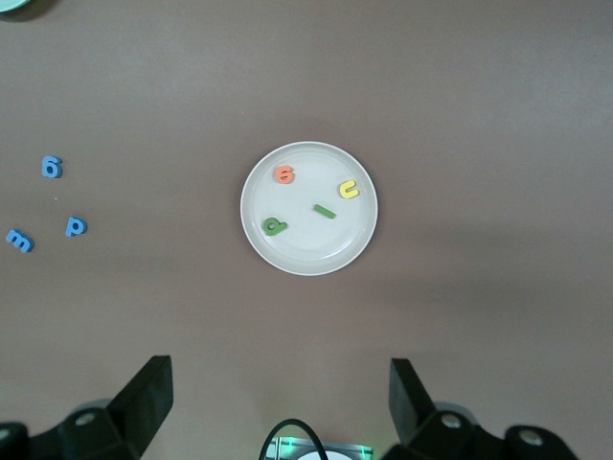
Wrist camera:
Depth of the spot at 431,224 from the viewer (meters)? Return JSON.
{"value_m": 0.557}
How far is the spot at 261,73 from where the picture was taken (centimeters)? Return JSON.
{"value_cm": 51.4}
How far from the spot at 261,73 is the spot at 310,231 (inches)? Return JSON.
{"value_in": 9.3}
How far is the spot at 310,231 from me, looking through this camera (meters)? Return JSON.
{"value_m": 0.566}
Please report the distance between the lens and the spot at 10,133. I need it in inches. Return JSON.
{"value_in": 21.8}
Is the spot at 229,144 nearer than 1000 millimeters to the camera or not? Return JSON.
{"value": true}
